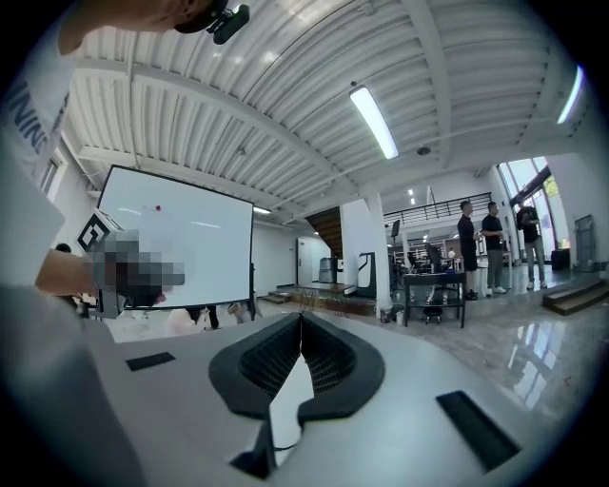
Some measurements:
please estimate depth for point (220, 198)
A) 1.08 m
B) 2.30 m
A

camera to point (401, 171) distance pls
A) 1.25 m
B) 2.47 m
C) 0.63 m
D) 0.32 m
B

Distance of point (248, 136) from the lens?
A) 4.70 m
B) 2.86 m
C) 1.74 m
C

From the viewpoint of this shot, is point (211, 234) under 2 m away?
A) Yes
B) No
A

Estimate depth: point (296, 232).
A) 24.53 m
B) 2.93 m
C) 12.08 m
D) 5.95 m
D

